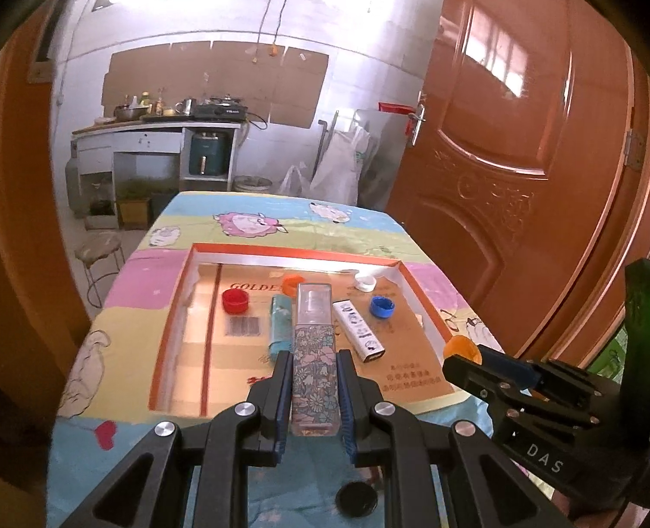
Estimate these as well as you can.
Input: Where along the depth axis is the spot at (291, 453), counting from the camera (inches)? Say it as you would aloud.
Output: six inches
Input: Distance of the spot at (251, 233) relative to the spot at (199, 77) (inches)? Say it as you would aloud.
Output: seventy-four inches
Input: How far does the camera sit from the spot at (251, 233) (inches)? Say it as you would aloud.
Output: seventeen inches
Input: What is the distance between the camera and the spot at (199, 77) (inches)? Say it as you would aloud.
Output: fifty-seven inches
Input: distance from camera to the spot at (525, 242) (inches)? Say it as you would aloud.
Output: twenty inches
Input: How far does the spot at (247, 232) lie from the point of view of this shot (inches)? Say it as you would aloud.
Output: seventeen inches
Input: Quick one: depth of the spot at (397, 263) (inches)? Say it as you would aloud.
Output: sixteen inches
